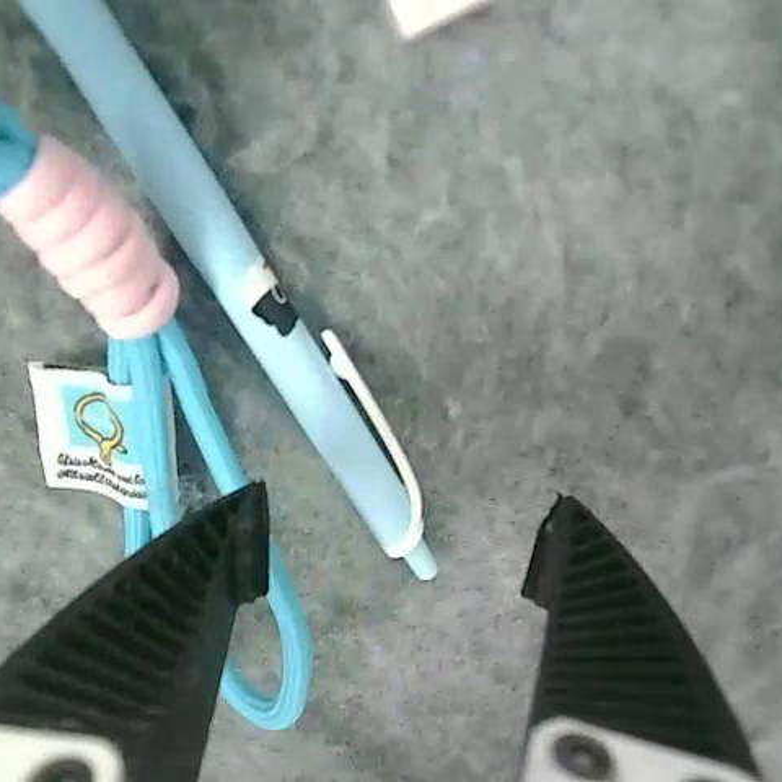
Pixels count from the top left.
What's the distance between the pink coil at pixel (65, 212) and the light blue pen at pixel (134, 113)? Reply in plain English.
The pink coil at pixel (65, 212) and the light blue pen at pixel (134, 113) sit about 25 millimetres from each other.
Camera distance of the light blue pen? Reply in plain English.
Measured from the camera, the light blue pen is 120 millimetres away.
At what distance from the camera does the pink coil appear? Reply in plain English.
The pink coil has a depth from the camera of 106 millimetres.
